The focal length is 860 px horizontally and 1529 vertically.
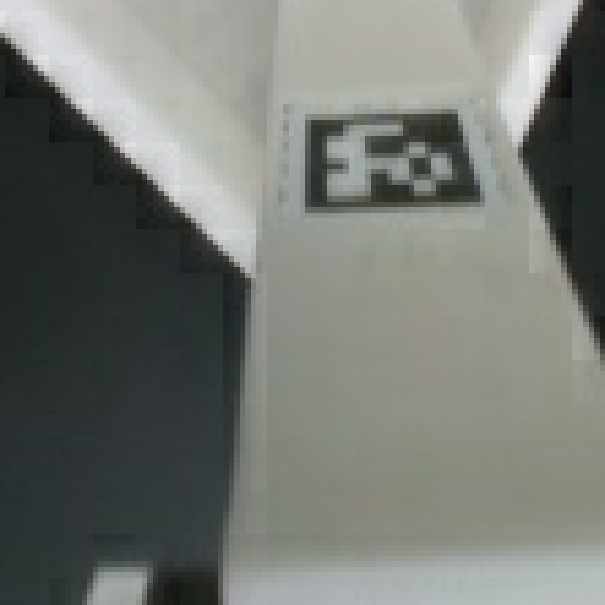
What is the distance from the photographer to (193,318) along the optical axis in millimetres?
202

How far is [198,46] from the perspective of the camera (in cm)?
18.5

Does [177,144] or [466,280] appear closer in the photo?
[466,280]

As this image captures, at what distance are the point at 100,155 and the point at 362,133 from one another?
9.7 cm

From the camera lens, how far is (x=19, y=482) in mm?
211

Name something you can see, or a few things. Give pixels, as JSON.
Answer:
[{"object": "tagged leg", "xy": [411, 340]}]

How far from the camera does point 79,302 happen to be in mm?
201

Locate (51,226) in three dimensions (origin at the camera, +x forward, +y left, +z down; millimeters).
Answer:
(196, 56, -10)

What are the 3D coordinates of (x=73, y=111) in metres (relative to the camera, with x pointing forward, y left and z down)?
(0.190, 0.050, -0.024)

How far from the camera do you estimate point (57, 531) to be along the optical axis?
8.43 inches

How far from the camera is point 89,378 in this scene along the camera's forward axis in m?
0.205

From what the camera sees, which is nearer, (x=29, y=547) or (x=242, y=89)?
(x=242, y=89)

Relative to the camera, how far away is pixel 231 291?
0.201 m

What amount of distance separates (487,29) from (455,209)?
0.106m

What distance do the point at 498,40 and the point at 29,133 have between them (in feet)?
0.334

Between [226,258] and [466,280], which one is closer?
[466,280]

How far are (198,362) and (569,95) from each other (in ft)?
0.302

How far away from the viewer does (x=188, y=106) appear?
0.175 m
